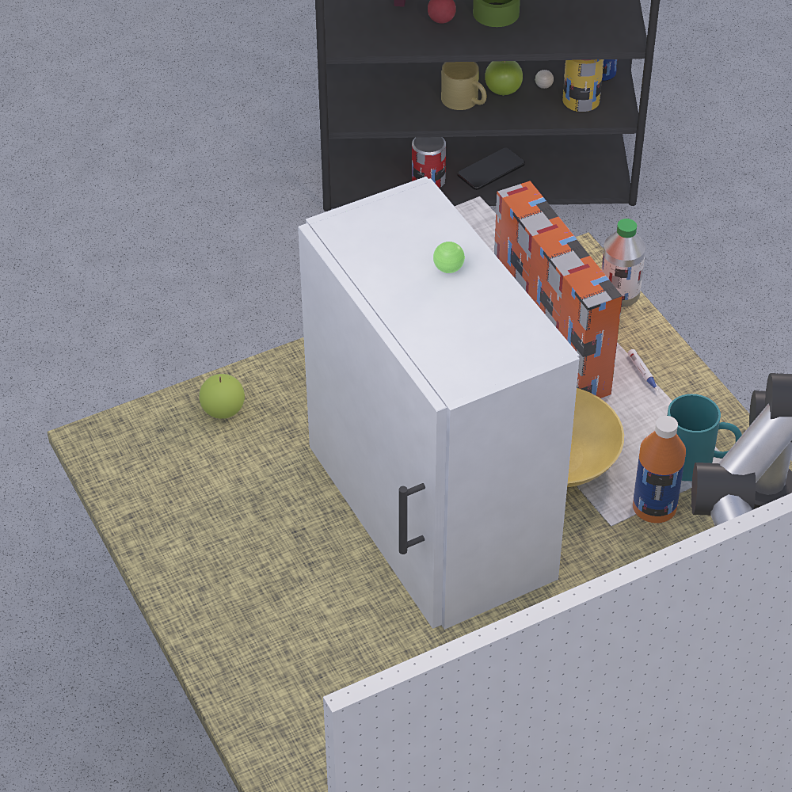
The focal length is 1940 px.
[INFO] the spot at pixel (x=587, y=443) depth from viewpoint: 2.86 meters.
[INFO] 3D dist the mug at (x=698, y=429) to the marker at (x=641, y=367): 0.17 meters.
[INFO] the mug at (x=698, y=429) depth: 2.83 meters.
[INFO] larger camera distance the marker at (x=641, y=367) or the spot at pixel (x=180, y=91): The spot at pixel (x=180, y=91).
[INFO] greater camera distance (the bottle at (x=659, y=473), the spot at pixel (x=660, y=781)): The bottle at (x=659, y=473).
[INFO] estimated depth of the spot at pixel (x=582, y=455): 2.84 meters.
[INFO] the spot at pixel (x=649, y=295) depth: 4.07 meters.
